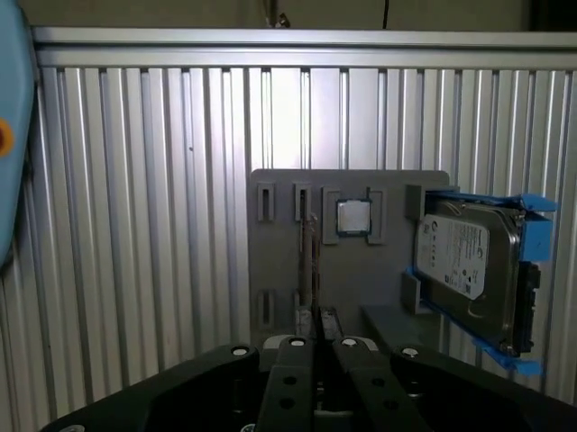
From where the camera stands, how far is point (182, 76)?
34.6 centimetres

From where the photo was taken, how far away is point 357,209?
35.0 centimetres

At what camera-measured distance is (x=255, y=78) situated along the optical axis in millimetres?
348

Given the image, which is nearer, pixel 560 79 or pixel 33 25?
pixel 33 25

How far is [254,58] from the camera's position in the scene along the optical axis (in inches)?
13.58

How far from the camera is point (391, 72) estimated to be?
0.35m

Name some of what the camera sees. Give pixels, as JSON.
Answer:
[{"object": "ram", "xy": [312, 270]}]

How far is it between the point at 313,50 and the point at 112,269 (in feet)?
0.98

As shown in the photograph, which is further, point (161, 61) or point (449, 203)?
point (161, 61)

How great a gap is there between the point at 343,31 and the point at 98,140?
261 millimetres

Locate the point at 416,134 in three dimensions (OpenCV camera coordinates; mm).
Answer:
(131, -88, 365)

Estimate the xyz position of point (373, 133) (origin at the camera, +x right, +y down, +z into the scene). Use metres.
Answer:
(0.085, -0.088, 0.360)

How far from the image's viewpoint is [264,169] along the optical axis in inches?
13.92

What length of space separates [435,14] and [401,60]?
6.5 cm

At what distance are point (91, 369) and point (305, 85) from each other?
374 mm

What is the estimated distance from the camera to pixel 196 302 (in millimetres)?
375

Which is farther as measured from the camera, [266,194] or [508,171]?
[508,171]

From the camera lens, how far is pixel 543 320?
402 millimetres
